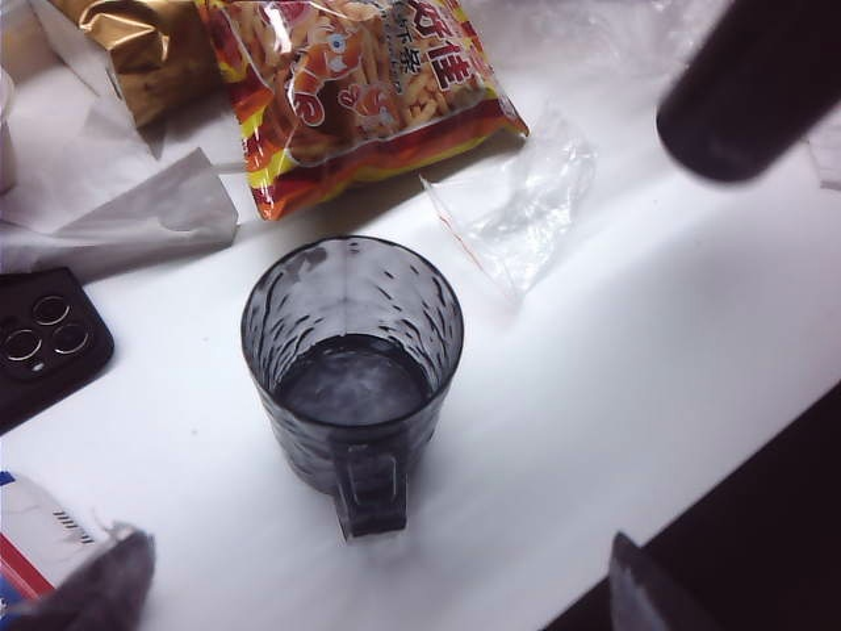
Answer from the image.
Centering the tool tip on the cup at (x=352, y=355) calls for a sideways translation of 3.1 centimeters to the left.
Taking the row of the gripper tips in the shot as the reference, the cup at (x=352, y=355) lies above it.
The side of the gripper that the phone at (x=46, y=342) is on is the left.
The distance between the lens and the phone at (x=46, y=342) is 28.0 centimeters.
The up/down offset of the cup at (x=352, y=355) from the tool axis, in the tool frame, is 7.9 centimeters down.
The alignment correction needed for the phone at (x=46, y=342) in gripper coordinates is 17.2 centimeters to the left and 6.7 centimeters down.
